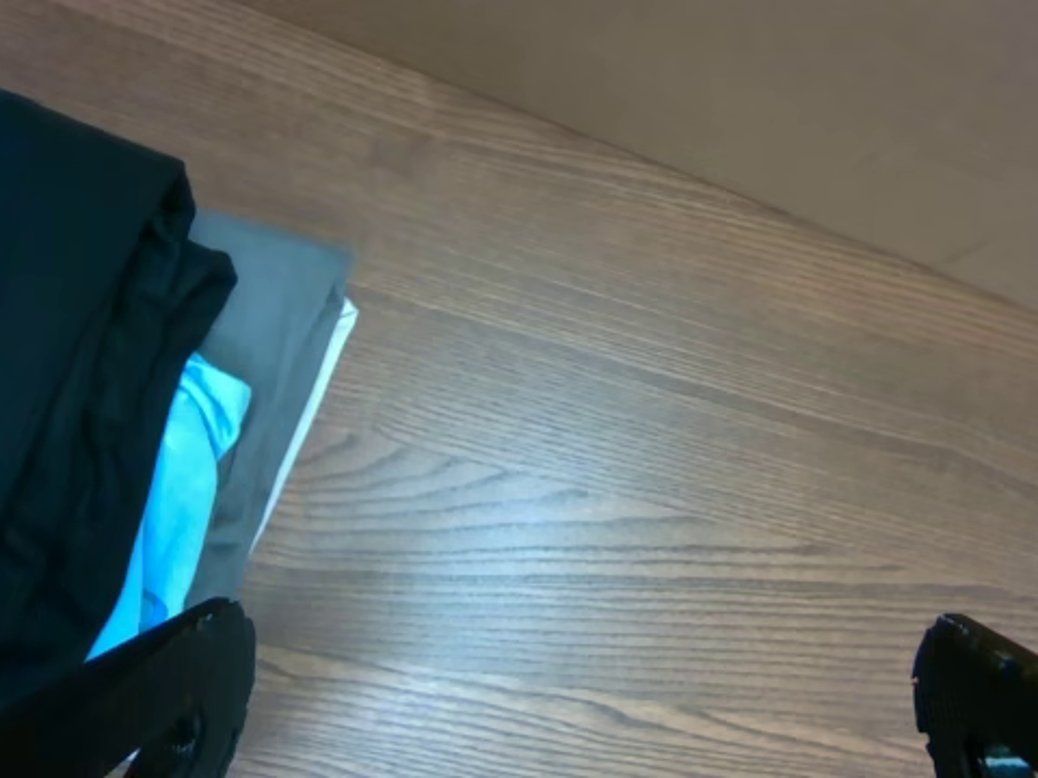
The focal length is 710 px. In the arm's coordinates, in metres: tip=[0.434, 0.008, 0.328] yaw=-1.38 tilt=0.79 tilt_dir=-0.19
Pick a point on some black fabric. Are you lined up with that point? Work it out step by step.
Black fabric: at (61, 294)
Spot straight below the gripper: (379, 593)
Gap right in the picture ≈ -0.125 m
Gap up in the picture ≈ 0.100 m
Picture right, in the arm's axes = (cos(yaw), sin(yaw)) = (cos(-1.38), sin(-1.38)) = (0.190, -0.982)
Picture up, in the arm's axes = (-sin(yaw), cos(yaw)) = (0.982, 0.190)
Move = gap right * picture right + gap up * picture up = -0.125 * (0.190, -0.982) + 0.100 * (0.982, 0.190) = (0.074, 0.142) m
Target = tip + move = (0.434, 0.008) + (0.074, 0.142) = (0.508, 0.150) m
Length of the move = sqrt(0.074^2 + 0.142^2) = 0.160 m
Lined up (within 0.02 m)? 0.160 >= 0.02, so no
